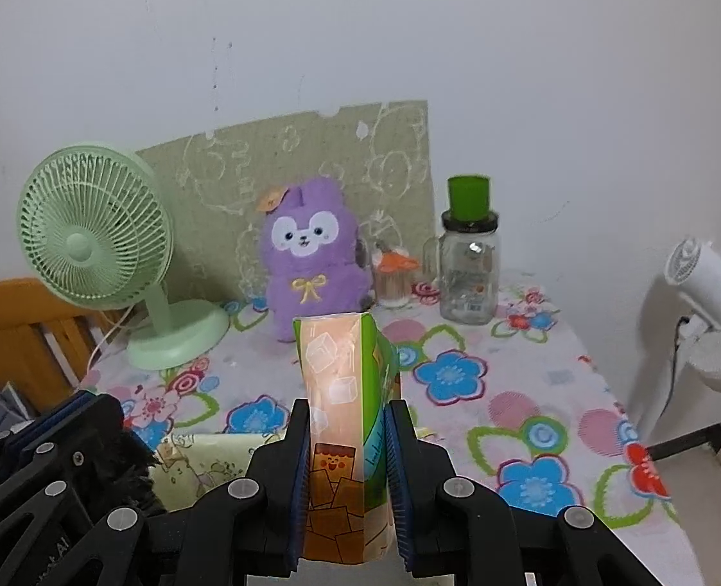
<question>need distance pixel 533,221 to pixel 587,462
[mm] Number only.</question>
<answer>406</answer>
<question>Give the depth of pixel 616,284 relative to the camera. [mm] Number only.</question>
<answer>635</answer>
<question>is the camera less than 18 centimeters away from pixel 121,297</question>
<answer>No</answer>
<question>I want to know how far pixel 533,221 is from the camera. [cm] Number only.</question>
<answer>58.9</answer>
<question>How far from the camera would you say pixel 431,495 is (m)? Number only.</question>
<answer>0.073</answer>
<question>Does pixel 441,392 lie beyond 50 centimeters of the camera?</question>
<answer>No</answer>
